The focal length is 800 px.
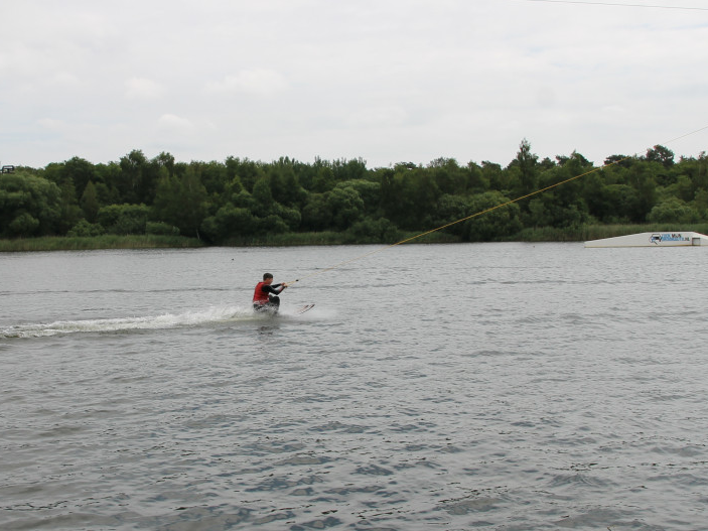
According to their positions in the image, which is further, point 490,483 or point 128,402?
point 128,402

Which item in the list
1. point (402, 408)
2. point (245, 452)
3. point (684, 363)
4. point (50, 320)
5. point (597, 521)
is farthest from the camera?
point (50, 320)

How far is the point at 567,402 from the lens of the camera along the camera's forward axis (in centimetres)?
1624

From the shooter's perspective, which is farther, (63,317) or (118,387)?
(63,317)

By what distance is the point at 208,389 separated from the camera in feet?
56.7

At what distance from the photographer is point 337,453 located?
1244cm

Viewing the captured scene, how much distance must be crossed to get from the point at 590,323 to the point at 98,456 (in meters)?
20.5

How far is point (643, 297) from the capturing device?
38.0 m

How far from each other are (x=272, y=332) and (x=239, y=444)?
44.7 feet

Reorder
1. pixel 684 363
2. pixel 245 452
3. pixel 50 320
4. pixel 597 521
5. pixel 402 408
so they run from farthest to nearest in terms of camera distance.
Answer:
pixel 50 320 > pixel 684 363 > pixel 402 408 > pixel 245 452 > pixel 597 521

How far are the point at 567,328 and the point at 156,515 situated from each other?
1992cm

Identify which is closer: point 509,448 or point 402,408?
point 509,448

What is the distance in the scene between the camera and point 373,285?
47421 mm

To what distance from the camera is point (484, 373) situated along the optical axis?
19.3 metres

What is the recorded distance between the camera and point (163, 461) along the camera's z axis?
467 inches

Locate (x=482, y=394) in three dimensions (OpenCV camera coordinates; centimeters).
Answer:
(260, 267, 1687)

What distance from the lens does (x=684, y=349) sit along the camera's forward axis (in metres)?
22.9

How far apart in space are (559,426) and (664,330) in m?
13.8

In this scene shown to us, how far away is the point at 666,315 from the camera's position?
30835 mm

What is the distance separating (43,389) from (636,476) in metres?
12.1

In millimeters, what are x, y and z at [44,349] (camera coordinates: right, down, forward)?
(-9192, 2491, 22898)

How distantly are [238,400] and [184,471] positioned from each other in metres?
4.74

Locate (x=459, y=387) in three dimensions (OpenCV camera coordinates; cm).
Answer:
(223, 264, 1763)
